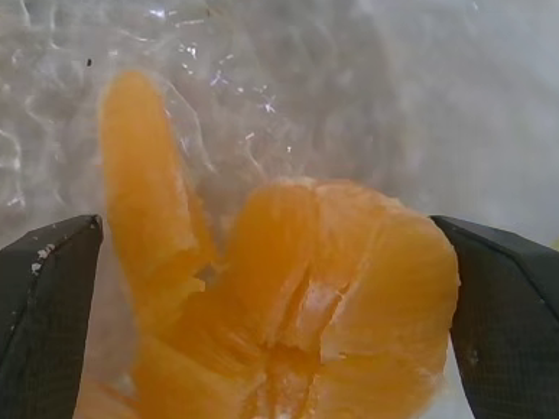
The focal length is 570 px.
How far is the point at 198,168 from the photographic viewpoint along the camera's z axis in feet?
0.342

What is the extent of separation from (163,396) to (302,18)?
2.81 inches

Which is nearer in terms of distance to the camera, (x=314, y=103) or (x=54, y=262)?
(x=54, y=262)

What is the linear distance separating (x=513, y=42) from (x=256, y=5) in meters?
0.048

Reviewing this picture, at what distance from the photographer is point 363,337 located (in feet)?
0.289

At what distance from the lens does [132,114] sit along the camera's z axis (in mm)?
97

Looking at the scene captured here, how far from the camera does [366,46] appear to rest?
0.355 feet

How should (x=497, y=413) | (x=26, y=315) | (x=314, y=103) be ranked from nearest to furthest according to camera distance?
1. (x=26, y=315)
2. (x=497, y=413)
3. (x=314, y=103)

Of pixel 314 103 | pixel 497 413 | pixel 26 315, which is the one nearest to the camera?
pixel 26 315

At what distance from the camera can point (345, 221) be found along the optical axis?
0.085 m

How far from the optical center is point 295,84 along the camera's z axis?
4.22 inches

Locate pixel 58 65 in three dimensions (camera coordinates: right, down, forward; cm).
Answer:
(-3.9, -2.6, 9.6)

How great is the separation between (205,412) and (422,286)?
0.040 meters

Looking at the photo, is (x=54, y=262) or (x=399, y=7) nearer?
(x=54, y=262)

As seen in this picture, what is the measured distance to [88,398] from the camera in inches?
3.70

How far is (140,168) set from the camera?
9.4 centimetres

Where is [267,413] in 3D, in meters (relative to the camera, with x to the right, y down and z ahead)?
(-0.002, 0.033, 0.092)

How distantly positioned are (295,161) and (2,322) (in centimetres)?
6.3

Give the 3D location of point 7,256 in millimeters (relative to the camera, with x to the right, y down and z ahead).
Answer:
(-39, 7, 77)

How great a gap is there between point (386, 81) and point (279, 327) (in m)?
0.052

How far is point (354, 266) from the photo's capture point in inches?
3.29

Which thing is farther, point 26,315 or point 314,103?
point 314,103
